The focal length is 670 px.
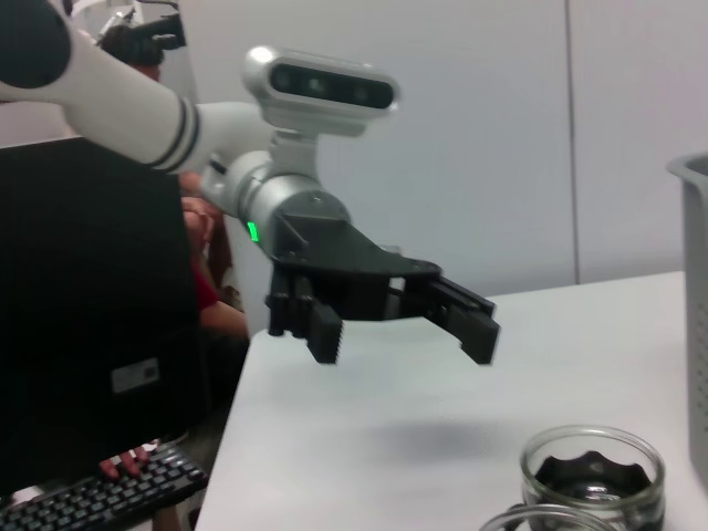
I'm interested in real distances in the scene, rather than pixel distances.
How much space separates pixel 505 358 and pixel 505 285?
7.90 inches

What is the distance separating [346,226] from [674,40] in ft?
1.573

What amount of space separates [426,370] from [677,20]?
1.472 ft

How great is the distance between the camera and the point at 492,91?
72.5cm

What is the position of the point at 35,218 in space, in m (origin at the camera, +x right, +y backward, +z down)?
(-0.307, -0.639, -0.048)

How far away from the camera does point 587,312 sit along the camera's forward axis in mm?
677

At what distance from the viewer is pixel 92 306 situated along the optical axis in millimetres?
692

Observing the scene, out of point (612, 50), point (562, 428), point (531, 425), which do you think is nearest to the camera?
point (562, 428)

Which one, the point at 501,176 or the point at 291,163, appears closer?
the point at 291,163

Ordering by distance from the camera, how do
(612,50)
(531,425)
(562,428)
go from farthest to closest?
(612,50), (531,425), (562,428)

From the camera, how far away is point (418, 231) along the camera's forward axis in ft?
2.535

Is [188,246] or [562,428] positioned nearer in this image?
[562,428]

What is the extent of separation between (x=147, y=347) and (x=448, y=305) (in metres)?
0.446

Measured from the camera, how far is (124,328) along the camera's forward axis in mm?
717

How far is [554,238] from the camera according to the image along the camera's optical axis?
30.35 inches

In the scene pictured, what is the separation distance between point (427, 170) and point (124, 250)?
1.102ft

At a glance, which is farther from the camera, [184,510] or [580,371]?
[184,510]

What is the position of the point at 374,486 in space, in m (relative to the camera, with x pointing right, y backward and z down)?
(0.009, -0.453, 0.146)

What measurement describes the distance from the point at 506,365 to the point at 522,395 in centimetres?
5.4

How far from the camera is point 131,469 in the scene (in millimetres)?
840

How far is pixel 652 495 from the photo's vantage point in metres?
0.344

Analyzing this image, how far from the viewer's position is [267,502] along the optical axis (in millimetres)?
452

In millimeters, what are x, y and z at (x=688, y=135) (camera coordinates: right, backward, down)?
(355, -733, -145)
